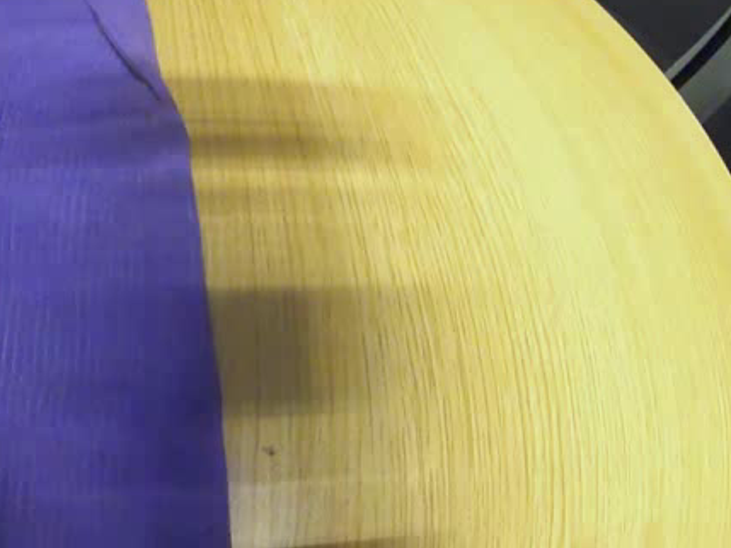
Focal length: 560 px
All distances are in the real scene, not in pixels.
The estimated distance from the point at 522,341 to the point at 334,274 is 7.1 centimetres.
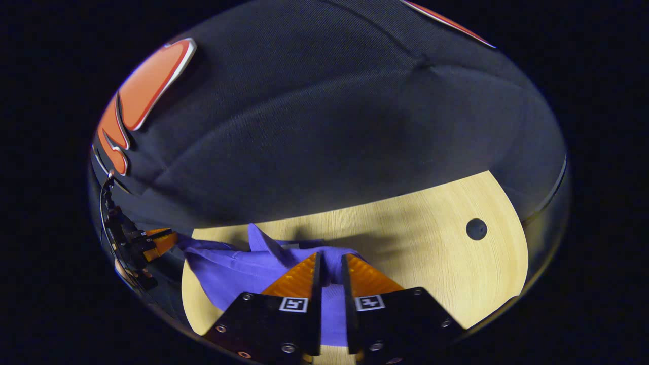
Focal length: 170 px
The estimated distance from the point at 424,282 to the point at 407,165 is 23.6 centimetres.
